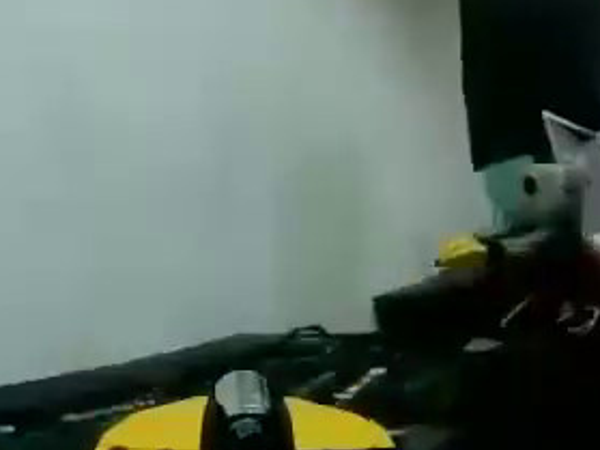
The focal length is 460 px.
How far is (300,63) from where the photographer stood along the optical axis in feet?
3.965

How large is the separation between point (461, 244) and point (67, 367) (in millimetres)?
541

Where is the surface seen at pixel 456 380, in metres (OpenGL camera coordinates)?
(0.137, -0.132, -0.360)

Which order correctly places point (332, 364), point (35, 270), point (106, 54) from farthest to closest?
point (106, 54) > point (35, 270) > point (332, 364)

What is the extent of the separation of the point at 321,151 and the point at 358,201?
0.747 feet

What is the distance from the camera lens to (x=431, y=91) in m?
2.169

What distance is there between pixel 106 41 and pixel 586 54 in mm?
925

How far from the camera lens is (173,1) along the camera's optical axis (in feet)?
2.758

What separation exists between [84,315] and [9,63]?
39.0 cm

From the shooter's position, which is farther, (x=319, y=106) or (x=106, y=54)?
(x=319, y=106)

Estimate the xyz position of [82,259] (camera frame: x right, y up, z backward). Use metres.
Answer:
(-0.319, -0.054, -0.621)

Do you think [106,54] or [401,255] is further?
[401,255]

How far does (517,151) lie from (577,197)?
30.68 inches

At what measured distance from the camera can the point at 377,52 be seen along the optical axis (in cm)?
169.4

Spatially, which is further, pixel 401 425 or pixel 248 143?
pixel 248 143

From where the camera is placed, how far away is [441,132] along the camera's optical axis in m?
2.167

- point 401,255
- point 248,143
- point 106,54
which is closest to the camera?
point 106,54

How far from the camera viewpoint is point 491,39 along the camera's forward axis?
0.655 meters

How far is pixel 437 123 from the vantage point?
2.147 meters

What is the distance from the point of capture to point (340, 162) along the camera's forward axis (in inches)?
52.06

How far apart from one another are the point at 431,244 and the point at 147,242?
1.397 meters

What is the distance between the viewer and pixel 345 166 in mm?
1346

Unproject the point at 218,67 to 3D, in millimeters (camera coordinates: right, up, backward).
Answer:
(-172, 338, -934)
